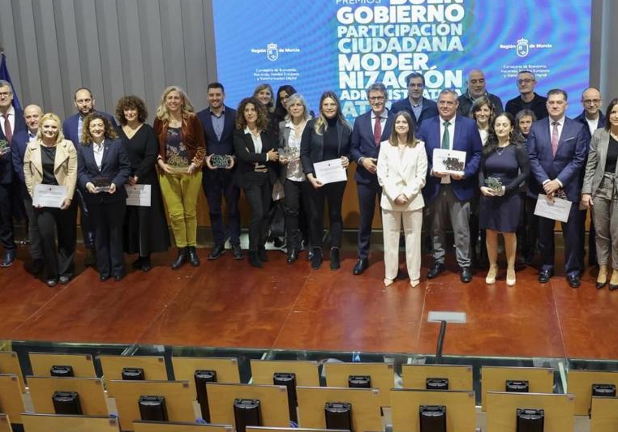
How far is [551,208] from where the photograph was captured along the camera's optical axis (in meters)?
6.84

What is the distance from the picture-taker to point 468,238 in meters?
7.26

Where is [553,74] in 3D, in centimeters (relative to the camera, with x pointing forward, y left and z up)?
(884, -253, 146)

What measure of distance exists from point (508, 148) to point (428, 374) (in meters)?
2.68

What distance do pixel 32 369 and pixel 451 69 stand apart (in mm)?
5506

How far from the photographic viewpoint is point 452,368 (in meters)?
4.69

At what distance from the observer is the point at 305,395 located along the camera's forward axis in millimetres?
4420

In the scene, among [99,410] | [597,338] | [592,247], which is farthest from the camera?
[592,247]

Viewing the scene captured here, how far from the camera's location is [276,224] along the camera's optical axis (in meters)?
8.35

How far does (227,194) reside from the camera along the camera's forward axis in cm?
785

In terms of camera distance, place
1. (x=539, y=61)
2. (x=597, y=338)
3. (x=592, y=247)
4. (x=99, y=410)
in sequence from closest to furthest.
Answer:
(x=99, y=410), (x=597, y=338), (x=592, y=247), (x=539, y=61)

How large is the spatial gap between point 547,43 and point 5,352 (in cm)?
616

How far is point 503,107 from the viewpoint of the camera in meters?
8.31

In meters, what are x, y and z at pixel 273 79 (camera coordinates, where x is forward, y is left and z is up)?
(9.50, 0.39, 1.51)

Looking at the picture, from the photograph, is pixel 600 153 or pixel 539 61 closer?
pixel 600 153

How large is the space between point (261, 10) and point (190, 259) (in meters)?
3.04

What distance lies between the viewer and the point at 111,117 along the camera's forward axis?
7.54m

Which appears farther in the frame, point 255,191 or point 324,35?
point 324,35

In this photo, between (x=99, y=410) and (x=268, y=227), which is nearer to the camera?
(x=99, y=410)

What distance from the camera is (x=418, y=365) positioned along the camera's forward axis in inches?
188

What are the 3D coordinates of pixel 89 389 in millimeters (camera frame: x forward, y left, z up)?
(4597, 1149, -909)

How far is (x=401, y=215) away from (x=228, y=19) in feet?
11.5

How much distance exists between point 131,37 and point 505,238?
5504 mm
